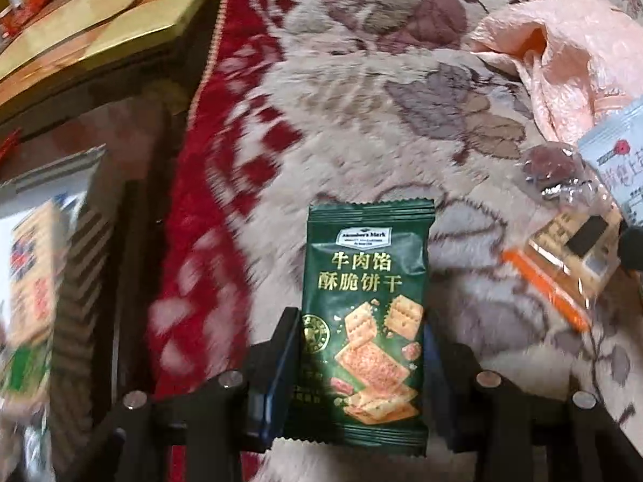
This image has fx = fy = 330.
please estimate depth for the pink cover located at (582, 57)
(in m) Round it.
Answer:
About 0.21 metres.
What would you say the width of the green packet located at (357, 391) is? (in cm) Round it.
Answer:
About 4 centimetres.
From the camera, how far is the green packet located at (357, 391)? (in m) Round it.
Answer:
About 0.10 metres.
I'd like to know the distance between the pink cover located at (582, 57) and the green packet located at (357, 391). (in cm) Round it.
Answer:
About 30 centimetres.
